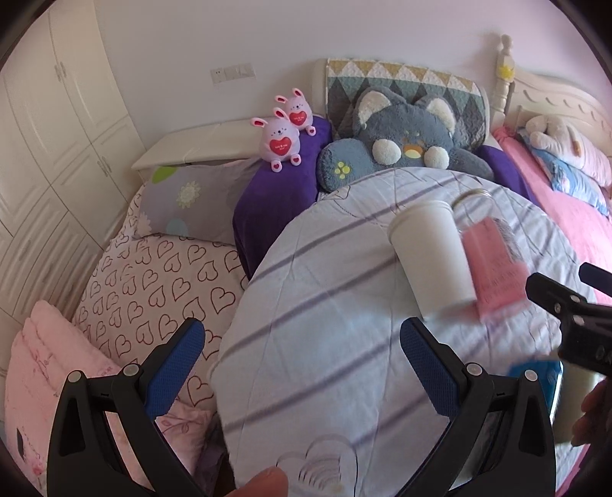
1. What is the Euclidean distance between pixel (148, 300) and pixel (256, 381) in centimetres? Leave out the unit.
77.1
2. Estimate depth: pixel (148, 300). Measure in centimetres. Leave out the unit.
73.3
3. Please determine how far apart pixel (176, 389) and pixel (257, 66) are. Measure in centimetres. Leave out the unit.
125.7
